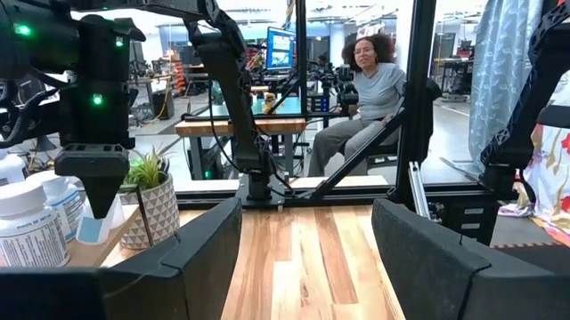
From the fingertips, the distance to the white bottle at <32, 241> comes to 32.2 cm.
